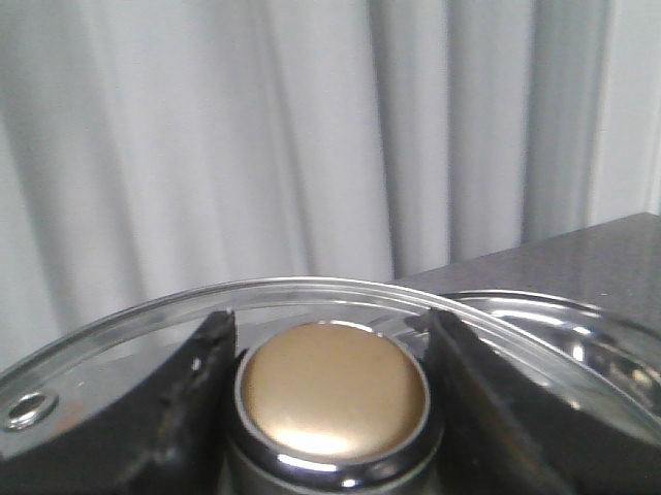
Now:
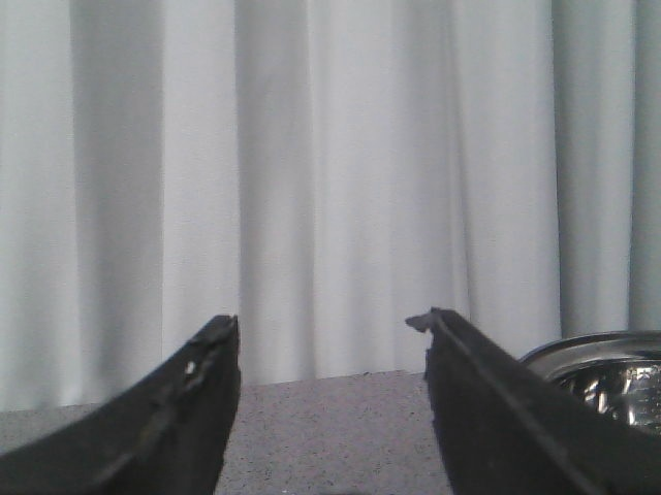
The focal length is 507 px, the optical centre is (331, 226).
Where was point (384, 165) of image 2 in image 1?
[198, 109]
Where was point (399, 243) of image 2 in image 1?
[225, 195]
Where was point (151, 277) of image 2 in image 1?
out of view
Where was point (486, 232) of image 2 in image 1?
[317, 172]
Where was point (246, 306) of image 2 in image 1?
[53, 281]
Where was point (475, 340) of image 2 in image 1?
on the gripper
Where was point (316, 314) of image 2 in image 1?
[141, 276]
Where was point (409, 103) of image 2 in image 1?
[220, 34]
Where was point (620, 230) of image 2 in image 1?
[442, 160]
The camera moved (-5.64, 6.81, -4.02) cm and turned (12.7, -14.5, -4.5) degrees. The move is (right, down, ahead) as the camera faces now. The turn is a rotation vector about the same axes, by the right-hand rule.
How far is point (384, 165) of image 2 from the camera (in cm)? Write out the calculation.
Same point in image 1: (198, 109)
Lens distortion: small
With the camera's turn undone = (198, 109) rotated by (-12.7, 14.5, 4.5) degrees = (336, 221)
Parallax in y = 221 - 165 = 56 px
Pixels from centre = 221 - 226 = -5 px
Depth = (focal length * move down - pixels from centre * move ahead) / parallax = (507 * 6.81 - (-5) * (-4.02)) / 56 = (3452.67 - 20.1) / 56 = 3432.57 / 56 = 61.3 cm
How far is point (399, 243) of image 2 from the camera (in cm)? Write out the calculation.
Same point in image 1: (225, 195)
Lens distortion: small
With the camera's turn undone = (225, 195) rotated by (-12.7, 14.5, 4.5) degrees = (353, 305)
Parallax in y = 305 - 243 = 62 px
Pixels from centre = 305 - 226 = 79 px
Depth = (focal length * move down - pixels from centre * move ahead) / parallax = (507 * 6.81 - 79 * (-4.02)) / 62 = (3452.67 - (-317.58)) / 62 = 3770.25 / 62 = 60.8 cm
